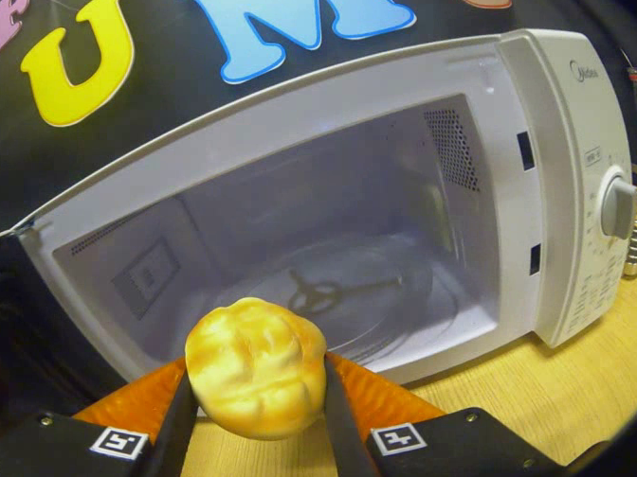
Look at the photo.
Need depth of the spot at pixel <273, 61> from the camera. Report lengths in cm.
38.9 cm.
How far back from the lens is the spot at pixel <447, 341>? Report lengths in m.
Somewhere near 0.192 m.
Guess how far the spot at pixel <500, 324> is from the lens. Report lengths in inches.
Roughly 7.1 in.
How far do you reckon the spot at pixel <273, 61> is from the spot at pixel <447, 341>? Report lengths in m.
Around 0.454 m.
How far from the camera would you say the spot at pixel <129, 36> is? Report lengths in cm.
35.7 cm or so.
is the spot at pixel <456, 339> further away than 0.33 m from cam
No.
